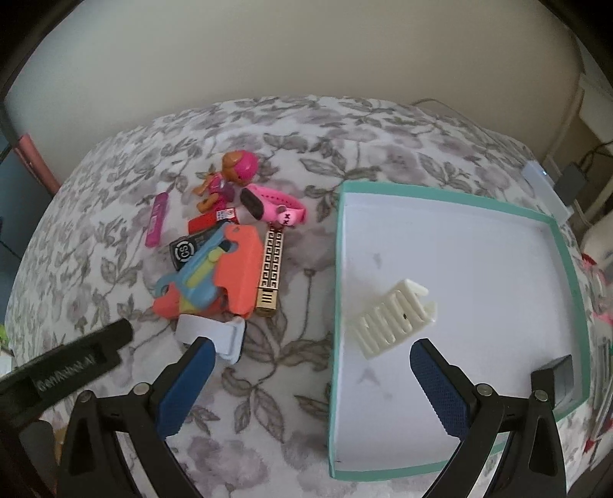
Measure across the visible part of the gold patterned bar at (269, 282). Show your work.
Actual span ≈ 7.5 cm
Edges: (265, 316), (276, 227)
Span in pixels = √((276 − 265)² + (316 − 227)²) = 90 px
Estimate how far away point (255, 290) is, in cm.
16.7
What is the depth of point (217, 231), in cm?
18.2
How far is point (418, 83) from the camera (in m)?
0.32
